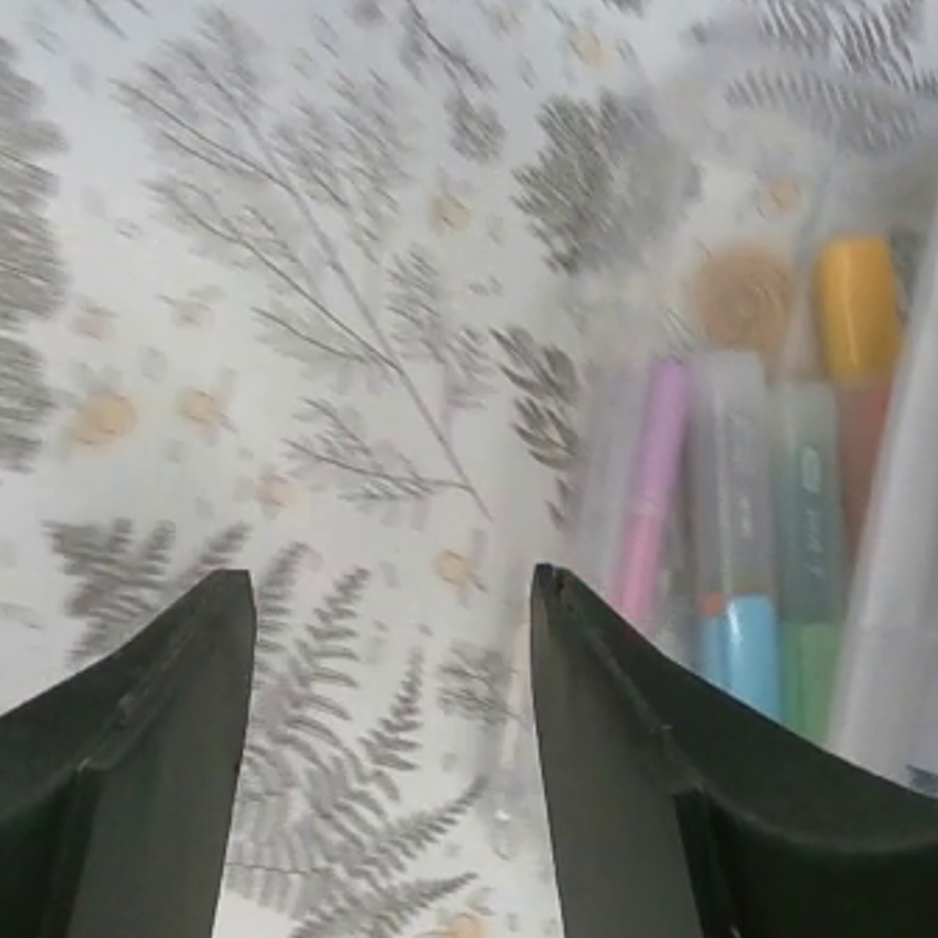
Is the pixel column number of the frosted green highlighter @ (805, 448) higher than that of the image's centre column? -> yes
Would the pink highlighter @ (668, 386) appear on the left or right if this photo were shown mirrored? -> left
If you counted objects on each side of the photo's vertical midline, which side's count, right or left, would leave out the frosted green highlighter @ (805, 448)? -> left
